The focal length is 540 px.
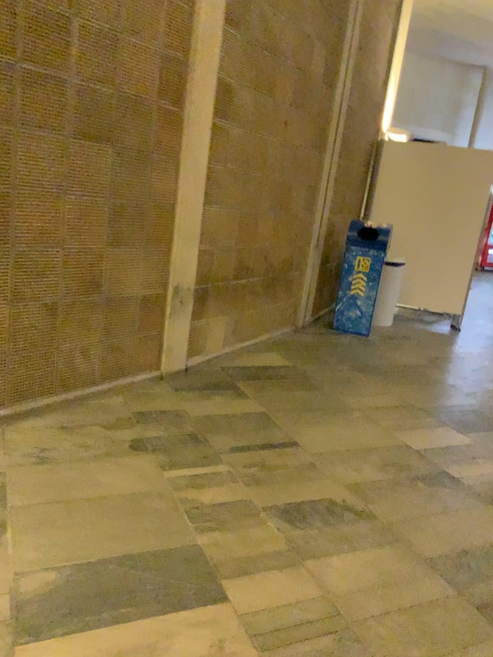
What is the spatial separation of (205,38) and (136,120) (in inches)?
25.3

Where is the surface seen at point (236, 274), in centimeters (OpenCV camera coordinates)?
(-7, -34, 391)

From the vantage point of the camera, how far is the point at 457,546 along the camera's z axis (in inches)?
81.1

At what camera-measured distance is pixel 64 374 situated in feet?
9.23

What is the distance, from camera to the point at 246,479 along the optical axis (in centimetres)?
233

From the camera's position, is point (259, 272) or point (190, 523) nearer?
point (190, 523)

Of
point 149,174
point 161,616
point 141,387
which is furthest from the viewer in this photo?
point 141,387

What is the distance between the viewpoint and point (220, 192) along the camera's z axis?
3.49m

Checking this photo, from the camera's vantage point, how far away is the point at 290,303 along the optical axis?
4816mm

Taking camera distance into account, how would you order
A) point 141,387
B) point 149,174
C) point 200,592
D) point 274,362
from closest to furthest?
point 200,592
point 149,174
point 141,387
point 274,362

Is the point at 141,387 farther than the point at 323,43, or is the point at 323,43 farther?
the point at 323,43

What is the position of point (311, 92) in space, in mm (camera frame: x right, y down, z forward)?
(507, -1784, 4238)

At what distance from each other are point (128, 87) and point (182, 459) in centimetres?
181

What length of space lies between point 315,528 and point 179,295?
172 centimetres

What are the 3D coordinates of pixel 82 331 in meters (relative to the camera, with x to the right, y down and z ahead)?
(-0.85, 0.05, 2.83)

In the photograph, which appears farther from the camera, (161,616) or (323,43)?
(323,43)

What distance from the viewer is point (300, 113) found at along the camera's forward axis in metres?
4.16

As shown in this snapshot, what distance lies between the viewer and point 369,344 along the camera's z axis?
4.93 m

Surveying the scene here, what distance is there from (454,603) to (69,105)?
248cm

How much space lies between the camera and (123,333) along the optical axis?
10.1ft

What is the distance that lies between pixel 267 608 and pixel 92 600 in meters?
0.51

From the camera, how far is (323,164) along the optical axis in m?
4.76

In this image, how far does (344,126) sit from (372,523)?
3.88 meters
